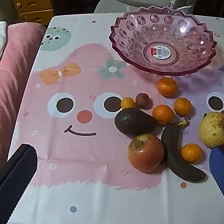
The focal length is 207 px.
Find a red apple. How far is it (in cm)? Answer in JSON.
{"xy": [145, 152], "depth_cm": 34.4}
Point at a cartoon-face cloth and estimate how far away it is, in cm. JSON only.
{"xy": [72, 102], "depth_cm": 46.9}
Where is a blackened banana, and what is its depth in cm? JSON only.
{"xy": [179, 154], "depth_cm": 36.5}
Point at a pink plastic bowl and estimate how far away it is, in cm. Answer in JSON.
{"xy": [164, 44], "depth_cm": 57.8}
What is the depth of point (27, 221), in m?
0.307
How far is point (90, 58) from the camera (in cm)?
55.2
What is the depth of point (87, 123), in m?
0.437
